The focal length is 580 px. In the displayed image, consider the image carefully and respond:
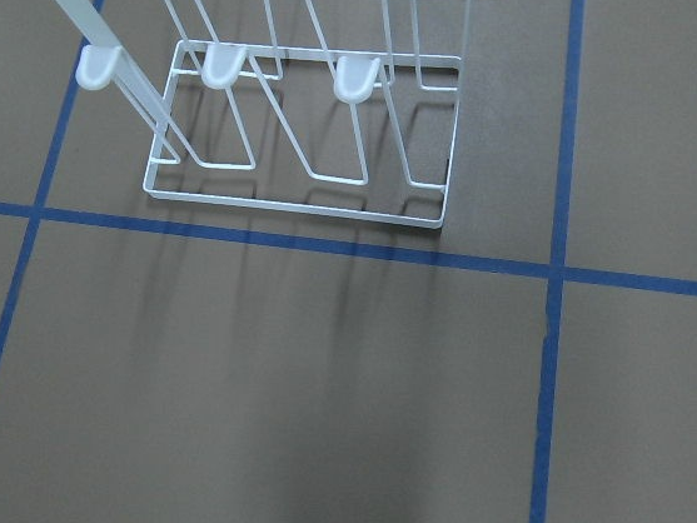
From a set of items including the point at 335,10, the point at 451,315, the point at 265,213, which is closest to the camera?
the point at 451,315

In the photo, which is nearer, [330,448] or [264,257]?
[330,448]

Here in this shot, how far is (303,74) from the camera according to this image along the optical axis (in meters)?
0.461

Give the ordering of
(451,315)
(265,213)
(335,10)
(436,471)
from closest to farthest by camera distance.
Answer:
(436,471), (451,315), (265,213), (335,10)

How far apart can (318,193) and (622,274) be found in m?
0.220

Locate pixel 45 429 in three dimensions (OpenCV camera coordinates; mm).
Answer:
(-221, 123, 414)

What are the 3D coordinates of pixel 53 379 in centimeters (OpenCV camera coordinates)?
(-22.0, 8.8, 42.3)

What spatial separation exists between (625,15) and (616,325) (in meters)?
0.237

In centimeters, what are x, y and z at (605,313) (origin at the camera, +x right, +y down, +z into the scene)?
(17.1, 3.5, 39.2)

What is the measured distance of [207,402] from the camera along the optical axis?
15.99 inches

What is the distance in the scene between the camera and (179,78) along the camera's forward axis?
0.472 metres

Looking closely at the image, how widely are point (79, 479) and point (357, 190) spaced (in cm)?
28.8

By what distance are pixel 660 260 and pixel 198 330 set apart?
32.5 cm

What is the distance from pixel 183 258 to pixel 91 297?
0.077 meters

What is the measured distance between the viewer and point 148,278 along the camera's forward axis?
434mm

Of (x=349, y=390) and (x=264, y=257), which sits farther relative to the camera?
(x=264, y=257)

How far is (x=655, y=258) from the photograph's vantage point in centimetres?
39.7

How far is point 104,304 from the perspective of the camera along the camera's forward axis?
0.433 metres

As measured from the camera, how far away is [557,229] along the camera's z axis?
1.344 ft

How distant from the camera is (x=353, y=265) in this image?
0.419 metres

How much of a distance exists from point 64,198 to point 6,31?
17.8cm

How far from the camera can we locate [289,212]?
43.4cm

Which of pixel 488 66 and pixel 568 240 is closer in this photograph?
pixel 568 240
